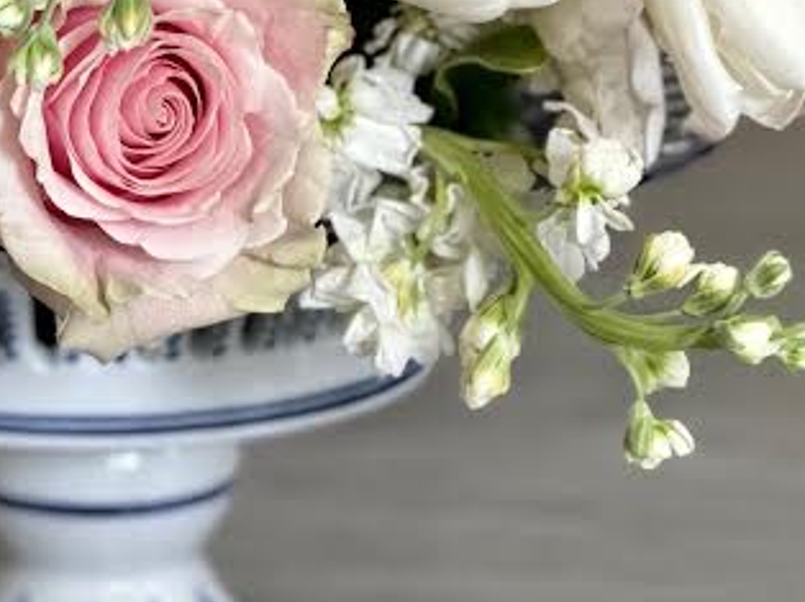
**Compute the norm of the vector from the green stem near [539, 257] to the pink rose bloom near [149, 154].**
3.9 in

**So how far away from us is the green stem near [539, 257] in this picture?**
42.7 in

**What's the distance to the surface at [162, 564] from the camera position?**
50.5 in

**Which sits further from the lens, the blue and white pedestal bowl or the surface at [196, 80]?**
the blue and white pedestal bowl

